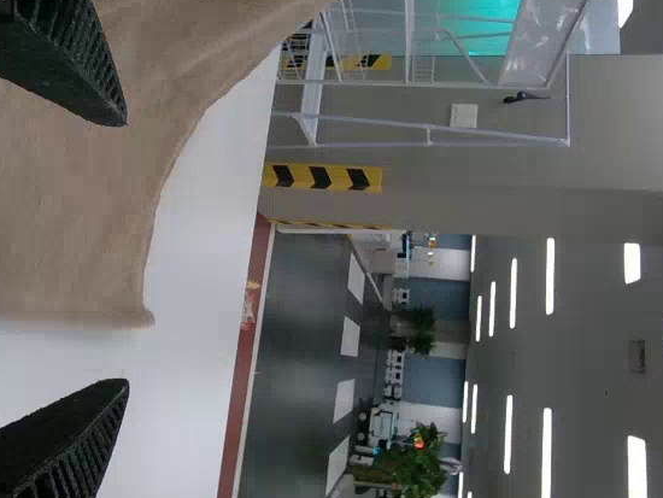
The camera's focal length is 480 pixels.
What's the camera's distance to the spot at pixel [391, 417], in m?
9.141 meters
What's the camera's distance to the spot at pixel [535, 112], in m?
2.204 meters
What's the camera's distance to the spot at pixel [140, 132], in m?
0.347 meters
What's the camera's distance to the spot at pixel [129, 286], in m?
0.349 meters
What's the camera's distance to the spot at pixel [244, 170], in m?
0.569 meters
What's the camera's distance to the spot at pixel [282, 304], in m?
3.663 meters
